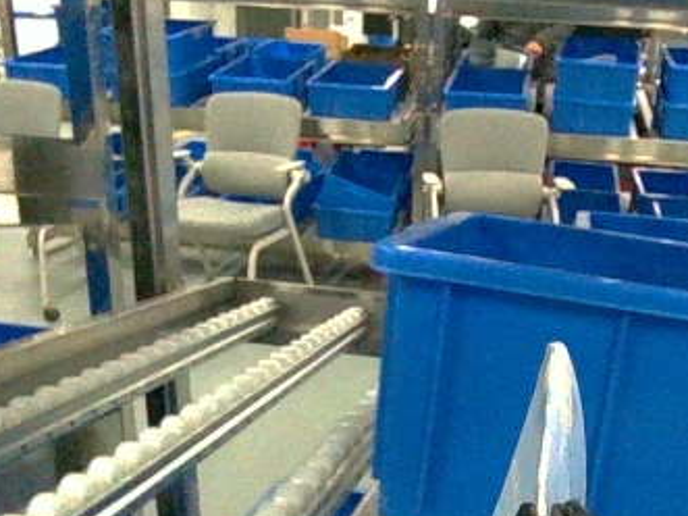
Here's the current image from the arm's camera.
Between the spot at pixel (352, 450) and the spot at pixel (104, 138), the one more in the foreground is the spot at pixel (352, 450).
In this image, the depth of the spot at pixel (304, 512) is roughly 23.9 in.
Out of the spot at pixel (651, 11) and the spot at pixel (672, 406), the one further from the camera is the spot at pixel (651, 11).
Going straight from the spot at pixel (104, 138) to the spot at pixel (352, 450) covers 26.7 in.
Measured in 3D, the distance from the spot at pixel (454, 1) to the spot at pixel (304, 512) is 31.1 in.
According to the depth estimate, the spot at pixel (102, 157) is 48.4 in from the camera.
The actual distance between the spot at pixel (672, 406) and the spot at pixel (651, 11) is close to 30.4 in.
